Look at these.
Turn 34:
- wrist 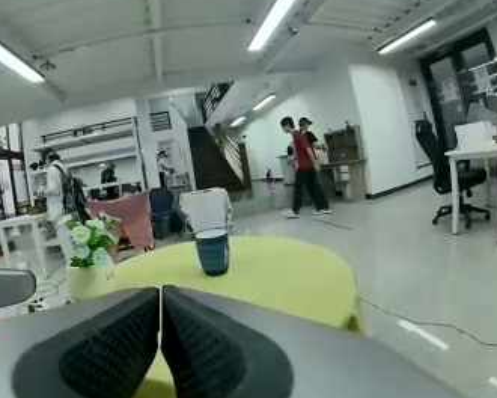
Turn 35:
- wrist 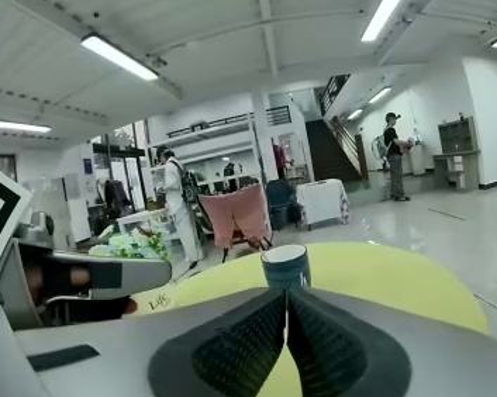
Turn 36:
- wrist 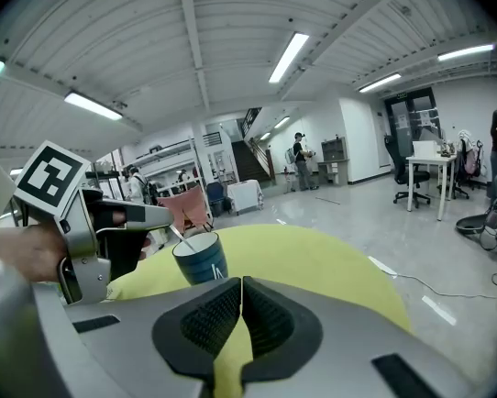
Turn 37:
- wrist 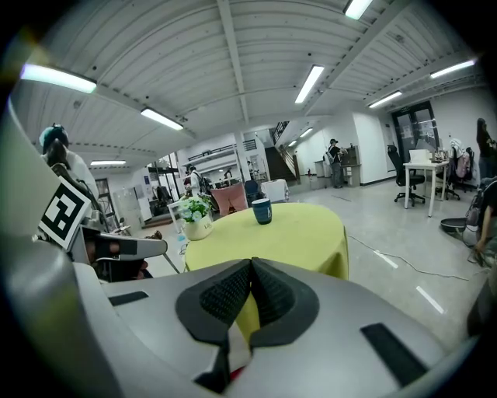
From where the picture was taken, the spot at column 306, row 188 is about 460 centimeters away.
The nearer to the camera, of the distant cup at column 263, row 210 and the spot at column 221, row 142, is the distant cup at column 263, row 210.
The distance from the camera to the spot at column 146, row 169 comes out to 541 centimeters.
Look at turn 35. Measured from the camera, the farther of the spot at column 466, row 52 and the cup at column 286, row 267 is the spot at column 466, row 52.
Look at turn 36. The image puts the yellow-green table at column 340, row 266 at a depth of 23 centimeters.
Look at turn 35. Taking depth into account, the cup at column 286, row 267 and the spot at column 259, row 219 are 205 centimeters apart.
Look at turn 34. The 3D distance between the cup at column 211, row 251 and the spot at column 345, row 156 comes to 500 centimeters.
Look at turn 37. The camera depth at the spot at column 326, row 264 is 23 centimeters.
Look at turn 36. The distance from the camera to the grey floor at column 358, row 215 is 194 centimeters.
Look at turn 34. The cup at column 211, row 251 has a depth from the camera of 53 centimeters.
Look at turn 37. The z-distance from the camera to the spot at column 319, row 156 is 485 centimeters.
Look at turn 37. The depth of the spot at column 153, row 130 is 271 centimeters.
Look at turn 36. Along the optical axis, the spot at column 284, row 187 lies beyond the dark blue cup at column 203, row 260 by 447 centimeters.
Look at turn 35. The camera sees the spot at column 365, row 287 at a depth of 36 centimeters.
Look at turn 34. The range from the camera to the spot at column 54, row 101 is 315 centimeters.
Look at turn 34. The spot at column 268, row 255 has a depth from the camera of 68 centimeters.
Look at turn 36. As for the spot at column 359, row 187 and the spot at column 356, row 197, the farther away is the spot at column 359, row 187.
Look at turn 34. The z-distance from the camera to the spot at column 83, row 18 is 173 centimeters.
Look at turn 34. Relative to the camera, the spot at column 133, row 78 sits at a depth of 367 centimeters.
